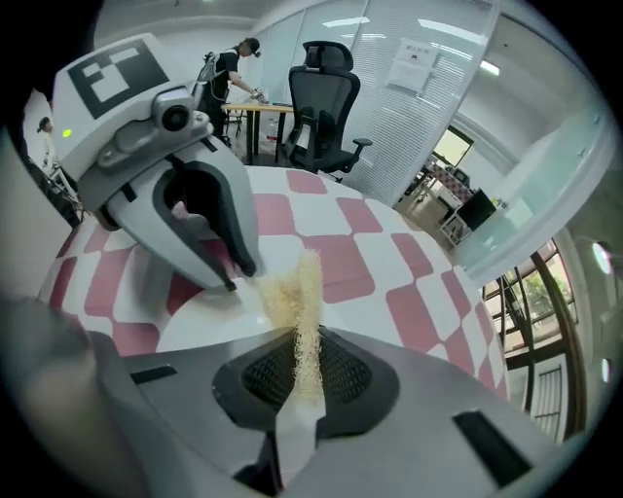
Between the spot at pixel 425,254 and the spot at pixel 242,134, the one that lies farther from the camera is the spot at pixel 242,134.
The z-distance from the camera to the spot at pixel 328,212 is nine inches.
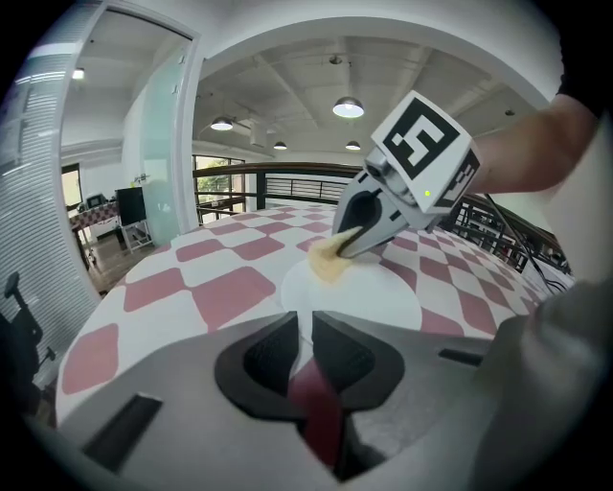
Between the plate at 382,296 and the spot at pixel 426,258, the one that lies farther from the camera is the spot at pixel 426,258.
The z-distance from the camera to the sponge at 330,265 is eight inches.
